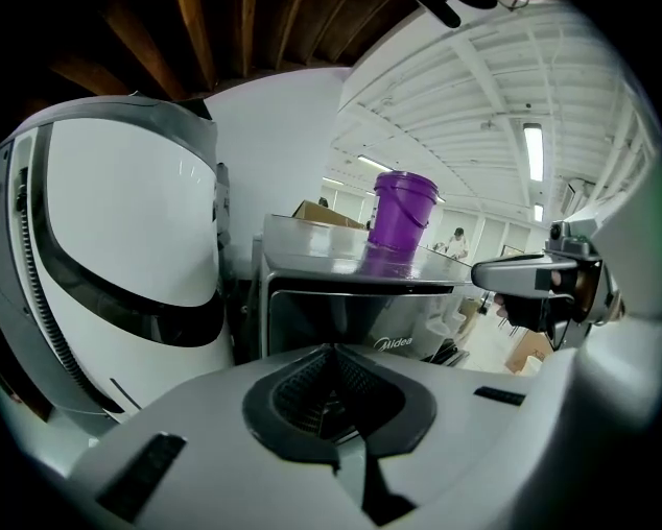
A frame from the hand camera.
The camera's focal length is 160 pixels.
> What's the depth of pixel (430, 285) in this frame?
141 millimeters or so.
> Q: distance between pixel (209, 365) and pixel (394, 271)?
444 millimeters or so.
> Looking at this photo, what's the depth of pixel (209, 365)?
About 280 millimeters.
